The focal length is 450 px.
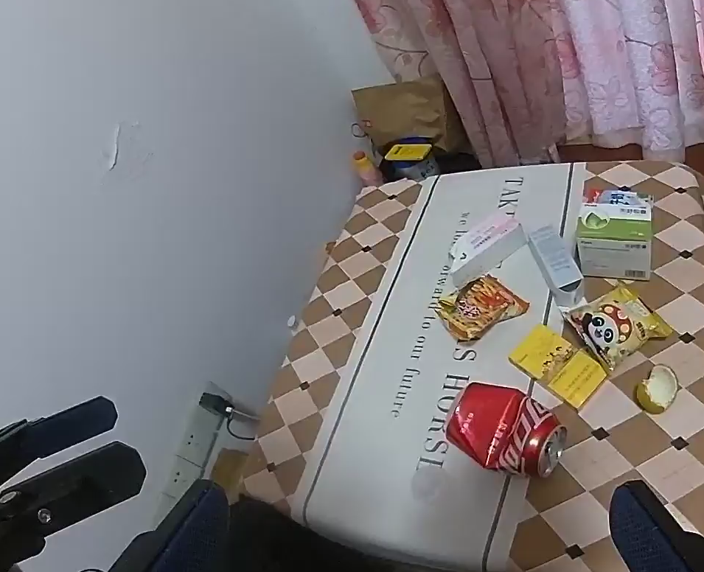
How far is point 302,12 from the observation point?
117.6cm

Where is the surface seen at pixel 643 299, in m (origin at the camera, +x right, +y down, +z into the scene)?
(0.314, 0.006, 0.423)

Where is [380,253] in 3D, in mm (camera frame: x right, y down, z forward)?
(41, -49, 677)

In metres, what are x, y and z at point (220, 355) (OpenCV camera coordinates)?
(-0.292, 0.145, 0.966)

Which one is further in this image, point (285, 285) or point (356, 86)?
point (356, 86)

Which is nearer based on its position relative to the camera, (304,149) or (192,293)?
(192,293)

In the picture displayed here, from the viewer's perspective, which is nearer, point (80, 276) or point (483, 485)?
point (483, 485)

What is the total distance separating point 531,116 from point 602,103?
0.716 ft

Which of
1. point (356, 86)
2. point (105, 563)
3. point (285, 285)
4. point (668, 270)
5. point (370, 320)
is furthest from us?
point (356, 86)

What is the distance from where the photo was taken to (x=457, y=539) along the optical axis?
371 mm

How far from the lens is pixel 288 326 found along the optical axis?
3.757 feet

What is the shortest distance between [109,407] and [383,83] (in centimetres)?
134.2

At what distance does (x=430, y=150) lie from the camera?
1.240 m

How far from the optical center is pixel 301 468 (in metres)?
0.511

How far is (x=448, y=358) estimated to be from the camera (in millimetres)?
505

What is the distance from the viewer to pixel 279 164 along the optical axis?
1.130 m

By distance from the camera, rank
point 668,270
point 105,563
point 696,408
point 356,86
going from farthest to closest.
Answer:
point 356,86 → point 105,563 → point 668,270 → point 696,408

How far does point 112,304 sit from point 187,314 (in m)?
0.176

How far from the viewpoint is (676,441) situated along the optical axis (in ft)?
1.045

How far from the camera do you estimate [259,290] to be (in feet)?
3.524

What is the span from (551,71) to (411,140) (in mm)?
464

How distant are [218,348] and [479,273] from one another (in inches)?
24.74

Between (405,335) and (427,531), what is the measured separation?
0.796 ft
